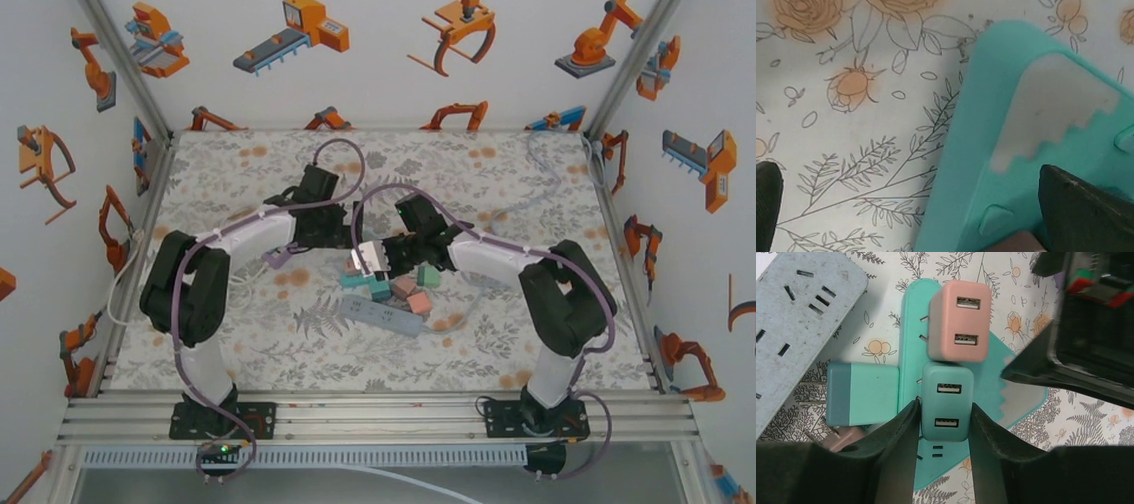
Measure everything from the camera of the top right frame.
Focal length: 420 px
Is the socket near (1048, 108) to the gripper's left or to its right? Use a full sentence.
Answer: In the photo, the socket near (1048, 108) is found to the right of the gripper.
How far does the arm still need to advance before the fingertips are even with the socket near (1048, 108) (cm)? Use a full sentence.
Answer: The socket near (1048, 108) lies ahead of the gripper tips, along the gripper axis, by 1.8 cm.
